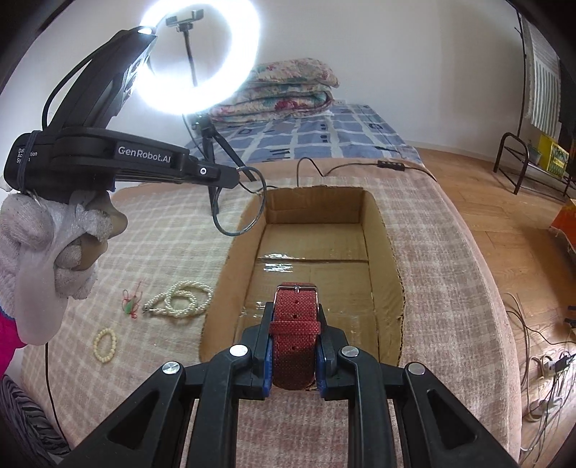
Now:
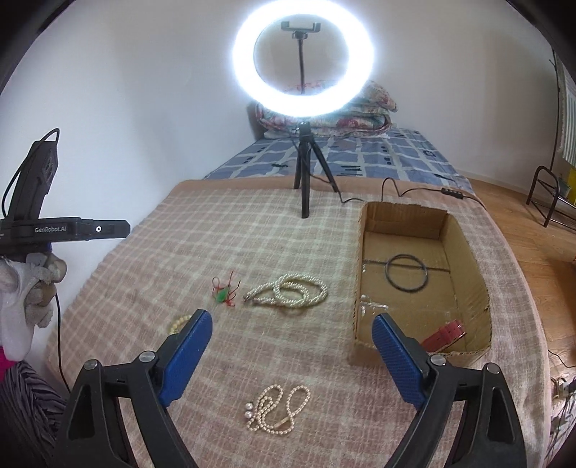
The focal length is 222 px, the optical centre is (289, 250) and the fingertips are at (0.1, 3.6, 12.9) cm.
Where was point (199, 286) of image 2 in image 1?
[115, 299]
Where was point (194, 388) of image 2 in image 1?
[110, 396]
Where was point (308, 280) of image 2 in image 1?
[198, 287]
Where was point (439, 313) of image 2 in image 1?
[343, 318]
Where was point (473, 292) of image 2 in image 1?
[390, 290]
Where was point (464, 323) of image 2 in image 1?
[379, 332]
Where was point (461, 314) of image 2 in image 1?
[377, 319]
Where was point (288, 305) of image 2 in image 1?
[174, 315]
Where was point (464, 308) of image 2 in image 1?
[381, 311]
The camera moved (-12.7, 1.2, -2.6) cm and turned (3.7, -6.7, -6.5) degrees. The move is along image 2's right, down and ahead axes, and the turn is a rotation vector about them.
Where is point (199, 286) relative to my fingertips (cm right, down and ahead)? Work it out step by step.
Match in image 1: (115, 299)
Lens distortion: too large to triangulate
Estimated depth ≈ 34.8 cm
Right of the camera ≈ -15.1 cm
Down from the camera ≈ 6.1 cm
From the fingertips = (right, down, depth) − fingertips = (-15.1, 6.1, 34.8) − (0.1, 3.6, 12.9) = (-15.2, 2.5, 21.9) cm
Between the fingers? no
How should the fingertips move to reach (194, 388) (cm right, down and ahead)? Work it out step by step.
Match in image 1: (110, 396)
Lens distortion: too large to triangulate
Estimated depth ≈ 21.8 cm
Right of the camera ≈ -11.8 cm
Down from the camera ≈ 17.1 cm
From the fingertips = (right, down, depth) − fingertips = (-11.8, 17.1, 21.8) − (0.1, 3.6, 12.9) = (-11.9, 13.5, 8.9) cm
Between the fingers? no
